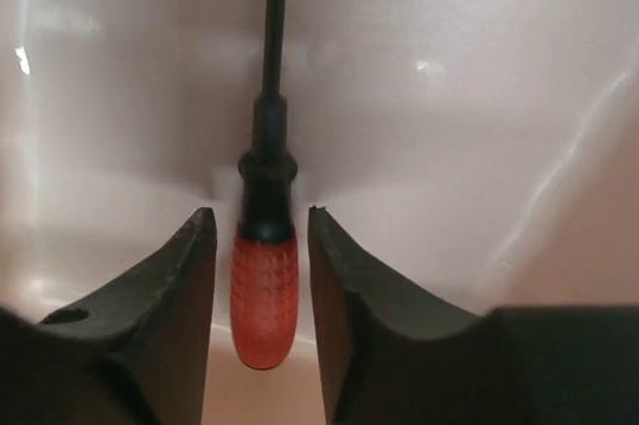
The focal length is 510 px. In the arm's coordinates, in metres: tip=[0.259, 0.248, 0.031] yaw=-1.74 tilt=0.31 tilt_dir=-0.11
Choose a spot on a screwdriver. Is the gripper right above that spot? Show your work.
Screwdriver: at (266, 256)
Spot straight below the gripper: (264, 220)
Offset right in the picture ≈ 0.001 m
Offset up in the picture ≈ -0.009 m
Picture right, in the arm's axes = (cos(yaw), sin(yaw)) = (cos(-1.74), sin(-1.74)) = (-0.168, -0.986)
Picture up, in the arm's axes = (-sin(yaw), cos(yaw)) = (0.986, -0.168)
Move = offset right × picture right + offset up × picture up = 0.001 × (-0.168, -0.986) + (-0.009) × (0.986, -0.168) = (-0.009, 0.001) m
Target = tip + move = (0.259, 0.248) + (-0.009, 0.001) = (0.250, 0.249) m
Length of the move = √((-0.009)² + 0.001²) = 0.009 m
Lined up (within 0.02 m)? 0.009 < 0.02, so yes
